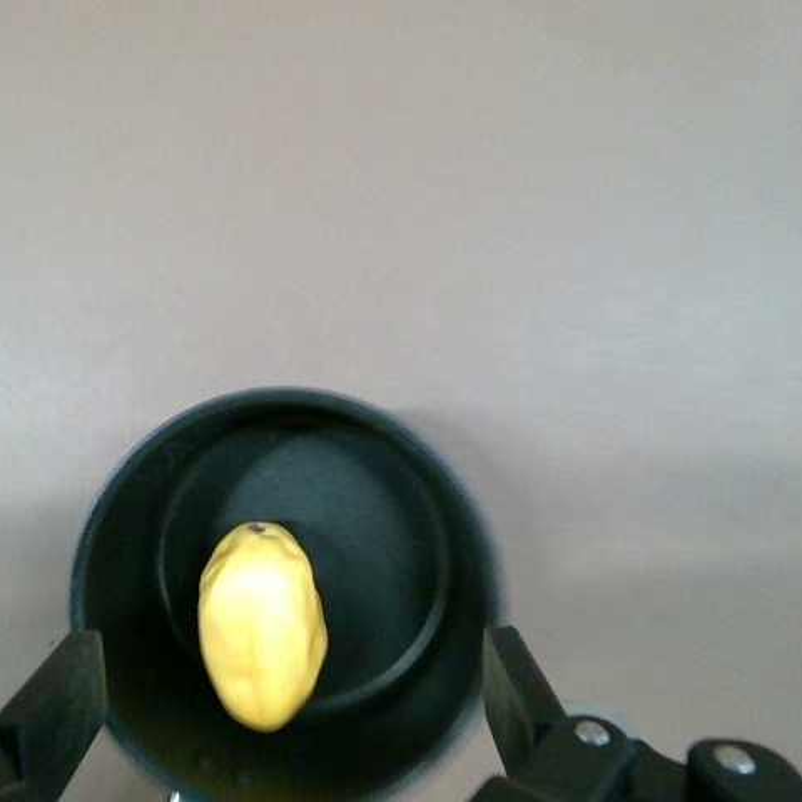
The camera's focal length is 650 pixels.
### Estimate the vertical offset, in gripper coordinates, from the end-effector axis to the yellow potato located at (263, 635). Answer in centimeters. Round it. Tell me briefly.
Go 5cm down.

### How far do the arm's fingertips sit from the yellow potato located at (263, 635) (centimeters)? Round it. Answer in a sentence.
The gap between the jaw tips and the yellow potato located at (263, 635) is about 11cm.

